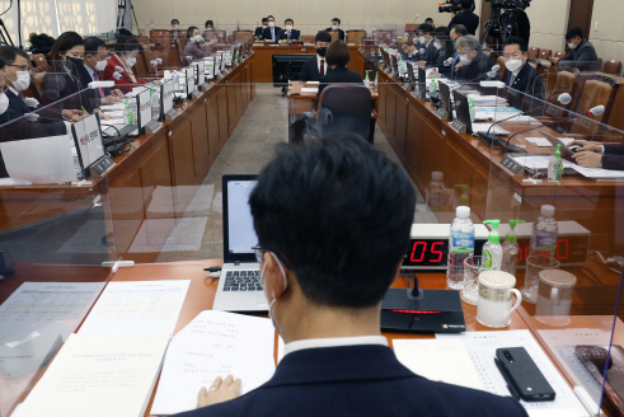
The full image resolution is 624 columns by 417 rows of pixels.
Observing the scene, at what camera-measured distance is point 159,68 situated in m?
6.35

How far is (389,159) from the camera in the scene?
0.66 meters

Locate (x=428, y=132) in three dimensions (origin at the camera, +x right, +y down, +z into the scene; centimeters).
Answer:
(94, -61, 433)

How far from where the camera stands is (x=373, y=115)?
486 centimetres

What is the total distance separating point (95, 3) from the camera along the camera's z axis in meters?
12.5

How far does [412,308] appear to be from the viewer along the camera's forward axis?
1426mm

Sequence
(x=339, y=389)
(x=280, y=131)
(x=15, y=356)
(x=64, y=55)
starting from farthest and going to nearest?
(x=64, y=55) > (x=280, y=131) > (x=15, y=356) > (x=339, y=389)

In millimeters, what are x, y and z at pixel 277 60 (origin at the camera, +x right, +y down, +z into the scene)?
(-591, -2568, 9395)

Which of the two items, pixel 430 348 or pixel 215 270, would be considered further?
pixel 215 270

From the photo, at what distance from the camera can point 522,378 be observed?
3.84ft

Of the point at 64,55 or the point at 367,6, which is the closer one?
the point at 64,55

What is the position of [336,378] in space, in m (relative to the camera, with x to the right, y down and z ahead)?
(0.03, 0.19, 0.59)

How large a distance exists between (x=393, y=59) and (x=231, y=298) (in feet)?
19.7

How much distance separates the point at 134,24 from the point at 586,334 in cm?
1511

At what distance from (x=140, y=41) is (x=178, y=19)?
5.05m

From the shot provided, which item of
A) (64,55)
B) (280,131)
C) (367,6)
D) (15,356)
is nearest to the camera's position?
(15,356)

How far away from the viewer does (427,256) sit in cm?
168

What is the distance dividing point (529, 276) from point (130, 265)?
4.17 ft

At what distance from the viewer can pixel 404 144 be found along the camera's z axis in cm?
535

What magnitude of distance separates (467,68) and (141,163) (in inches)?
145

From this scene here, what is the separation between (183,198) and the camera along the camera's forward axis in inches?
149

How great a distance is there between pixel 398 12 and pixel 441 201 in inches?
447

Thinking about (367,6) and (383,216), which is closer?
(383,216)
